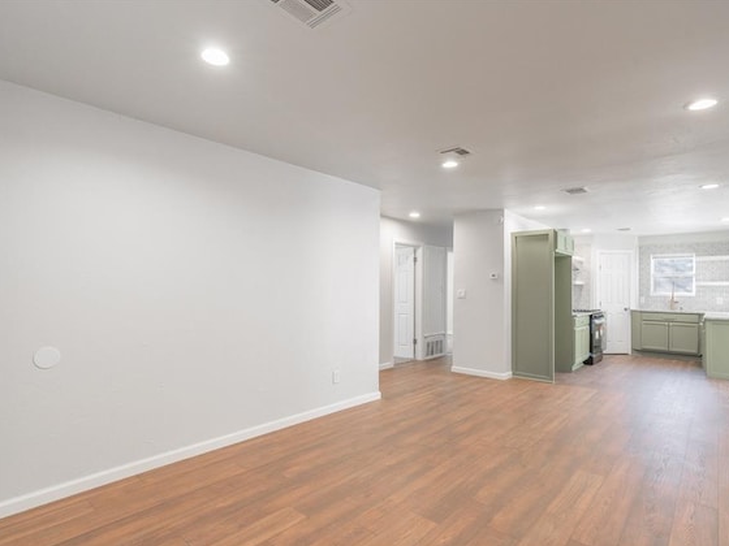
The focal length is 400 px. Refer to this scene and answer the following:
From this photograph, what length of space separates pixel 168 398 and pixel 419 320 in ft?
16.6

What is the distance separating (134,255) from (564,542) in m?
3.30

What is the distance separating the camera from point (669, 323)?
8.00 metres

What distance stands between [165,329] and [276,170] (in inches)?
69.8

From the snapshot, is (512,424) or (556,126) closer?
(556,126)

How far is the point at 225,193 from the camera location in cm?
357

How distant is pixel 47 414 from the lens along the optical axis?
2616mm

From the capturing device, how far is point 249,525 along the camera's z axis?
92.3 inches

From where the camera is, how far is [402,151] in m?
3.61

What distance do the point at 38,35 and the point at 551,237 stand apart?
5791mm

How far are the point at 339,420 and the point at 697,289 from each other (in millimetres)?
8247

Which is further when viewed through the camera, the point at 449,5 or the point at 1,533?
the point at 1,533

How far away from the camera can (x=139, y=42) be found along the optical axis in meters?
2.07

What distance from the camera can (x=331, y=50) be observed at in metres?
2.10

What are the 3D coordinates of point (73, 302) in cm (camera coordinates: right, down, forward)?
(-194, 20, 274)

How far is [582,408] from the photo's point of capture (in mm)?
4554

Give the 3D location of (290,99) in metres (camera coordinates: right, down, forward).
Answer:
(-0.48, -1.14, 2.66)

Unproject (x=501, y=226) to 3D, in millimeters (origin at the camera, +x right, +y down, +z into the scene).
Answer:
(2076, -697, 6074)

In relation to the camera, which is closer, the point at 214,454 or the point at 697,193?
the point at 214,454

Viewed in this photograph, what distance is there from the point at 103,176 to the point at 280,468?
2.48m

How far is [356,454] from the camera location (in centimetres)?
332

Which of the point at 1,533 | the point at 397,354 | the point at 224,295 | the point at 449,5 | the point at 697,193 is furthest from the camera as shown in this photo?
the point at 397,354

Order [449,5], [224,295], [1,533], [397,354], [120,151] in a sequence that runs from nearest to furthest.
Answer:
[449,5]
[1,533]
[120,151]
[224,295]
[397,354]
